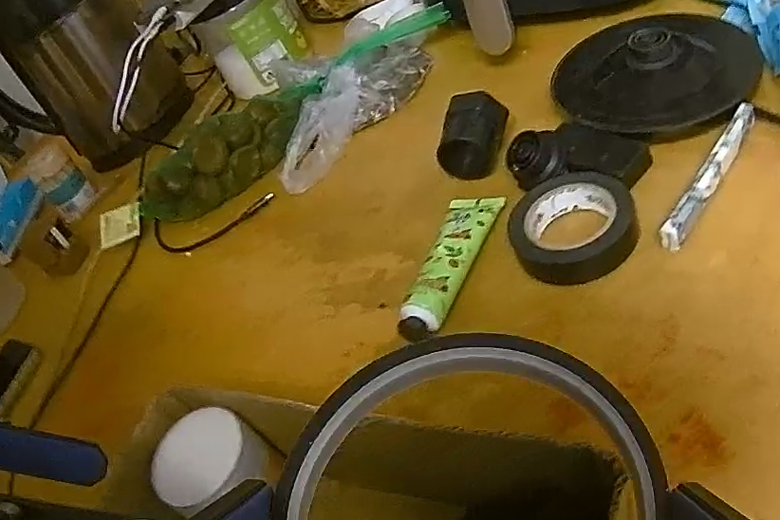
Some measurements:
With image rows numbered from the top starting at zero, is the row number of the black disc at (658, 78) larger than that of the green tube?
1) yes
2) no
2

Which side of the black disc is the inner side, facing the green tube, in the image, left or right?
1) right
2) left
2

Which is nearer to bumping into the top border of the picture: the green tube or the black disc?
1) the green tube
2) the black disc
2

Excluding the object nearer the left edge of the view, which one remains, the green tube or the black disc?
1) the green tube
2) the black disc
2

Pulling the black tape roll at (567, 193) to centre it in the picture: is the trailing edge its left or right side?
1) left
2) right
2

